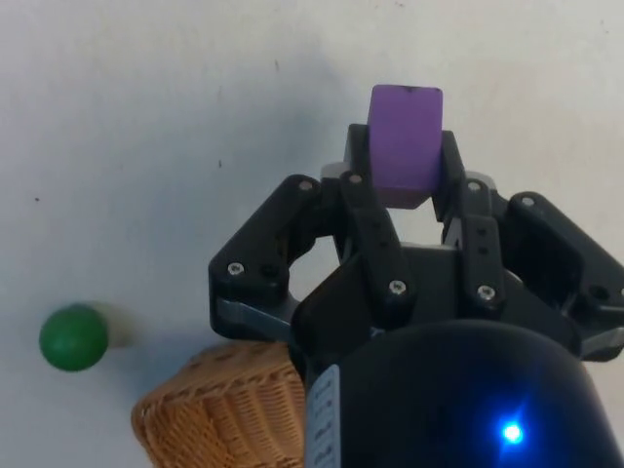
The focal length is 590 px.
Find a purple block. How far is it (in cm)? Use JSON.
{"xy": [404, 114], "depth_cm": 20.7}
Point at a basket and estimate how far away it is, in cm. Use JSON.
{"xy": [230, 409], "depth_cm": 46.8}
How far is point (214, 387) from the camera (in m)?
0.379
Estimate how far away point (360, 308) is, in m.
0.138
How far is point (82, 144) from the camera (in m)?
0.341
